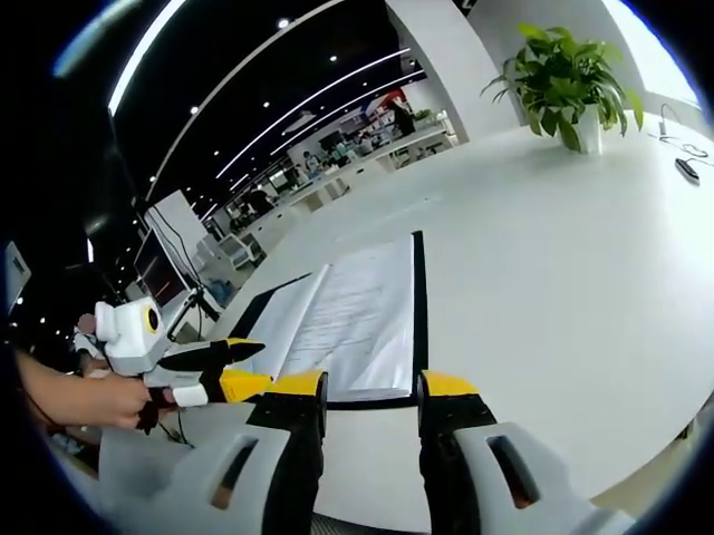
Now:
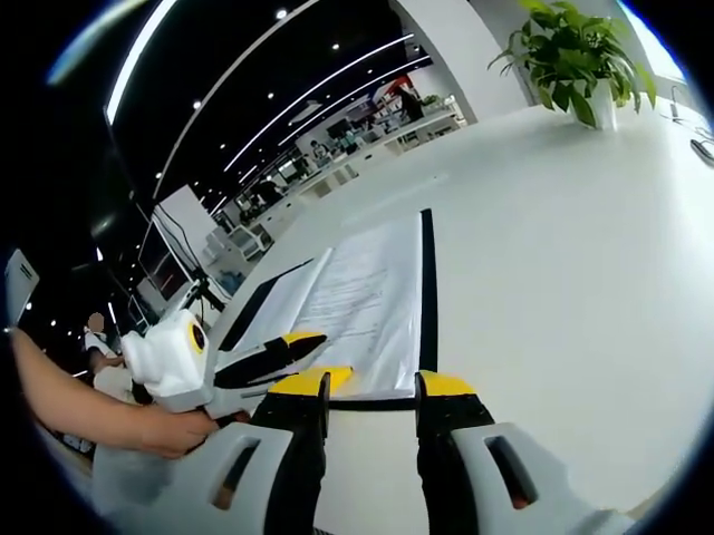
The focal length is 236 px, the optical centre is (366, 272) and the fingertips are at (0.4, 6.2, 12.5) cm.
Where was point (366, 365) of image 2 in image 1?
[364, 369]
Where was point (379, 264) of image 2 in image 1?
[375, 281]
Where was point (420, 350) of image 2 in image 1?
[413, 357]
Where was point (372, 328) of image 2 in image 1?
[368, 337]
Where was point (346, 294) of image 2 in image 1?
[344, 307]
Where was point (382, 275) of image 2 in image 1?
[377, 291]
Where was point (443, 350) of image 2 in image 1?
[432, 357]
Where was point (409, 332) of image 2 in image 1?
[404, 342]
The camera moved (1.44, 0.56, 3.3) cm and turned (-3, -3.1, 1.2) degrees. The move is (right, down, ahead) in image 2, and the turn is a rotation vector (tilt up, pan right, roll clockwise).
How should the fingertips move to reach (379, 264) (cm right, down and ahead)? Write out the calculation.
Match in image 1: (375, 281)
Lens distortion: small
Corrected for the turn = (375, 281) rotated by (3, 3.1, -1.2) degrees = (388, 268)
Shift in x = 388 − 379 = 9 px, too small to triangulate
Depth ≈ 31.5 cm
Right of the camera = (x − centre x) × depth ÷ focal length = (379 − 366) × 31.5 ÷ 236 = 1.7 cm
Down from the camera = (y − centre y) × depth ÷ focal length = (264 − 272) × 31.5 ÷ 236 = -1.1 cm
Offset = (right, down, depth) − fingertips = (1.7, -1.1, 31.5) − (0.4, 6.2, 12.5) = (1.3, -7.3, 19.0) cm
Between the fingers? no
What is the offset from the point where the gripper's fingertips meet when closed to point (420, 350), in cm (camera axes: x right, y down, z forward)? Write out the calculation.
Match in image 1: (413, 357)
Lens distortion: small
Corrected for the turn = (413, 357) rotated by (3, 3.1, -1.2) degrees = (427, 343)
Shift in x = 427 − 420 = 7 px, too small to triangulate
Depth ≈ 18.5 cm
Right of the camera ≈ 4.4 cm
Down from the camera ≈ 6.5 cm
Offset = (right, down, depth) − fingertips = (4.4, 6.5, 18.5) − (0.4, 6.2, 12.5) = (4.0, 0.3, 6.0) cm
Between the fingers? no
